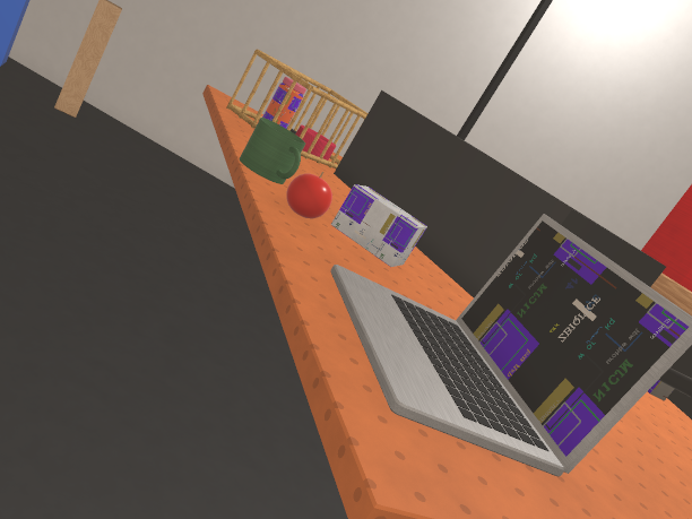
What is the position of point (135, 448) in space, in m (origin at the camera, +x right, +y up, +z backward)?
(-0.447, -0.401, -1.344)

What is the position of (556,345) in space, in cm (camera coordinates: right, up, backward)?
(23.6, -9.6, -71.3)

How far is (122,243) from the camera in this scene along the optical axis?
87.00 inches

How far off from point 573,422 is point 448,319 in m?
0.268

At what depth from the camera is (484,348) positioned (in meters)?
0.813

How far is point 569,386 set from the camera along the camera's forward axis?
0.669 m

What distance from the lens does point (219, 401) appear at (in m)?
1.669

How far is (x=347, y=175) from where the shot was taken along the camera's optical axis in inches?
58.88

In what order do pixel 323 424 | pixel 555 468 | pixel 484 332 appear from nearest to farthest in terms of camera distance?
pixel 323 424 < pixel 555 468 < pixel 484 332

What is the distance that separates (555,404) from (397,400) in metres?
0.215

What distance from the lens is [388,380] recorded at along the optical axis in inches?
22.83

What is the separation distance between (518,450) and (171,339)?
1386mm

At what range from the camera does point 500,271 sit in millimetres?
868

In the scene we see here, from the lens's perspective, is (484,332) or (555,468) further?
(484,332)

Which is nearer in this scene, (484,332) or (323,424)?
(323,424)

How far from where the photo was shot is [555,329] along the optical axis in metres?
0.727

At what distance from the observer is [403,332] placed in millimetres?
722

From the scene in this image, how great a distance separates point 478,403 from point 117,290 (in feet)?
4.911

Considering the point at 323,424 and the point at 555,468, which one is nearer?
the point at 323,424

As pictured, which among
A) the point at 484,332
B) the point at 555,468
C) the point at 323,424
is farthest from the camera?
the point at 484,332

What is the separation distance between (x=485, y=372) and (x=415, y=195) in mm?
627

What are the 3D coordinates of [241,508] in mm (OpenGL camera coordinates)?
(-224, -534, -1353)

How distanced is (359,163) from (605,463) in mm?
910
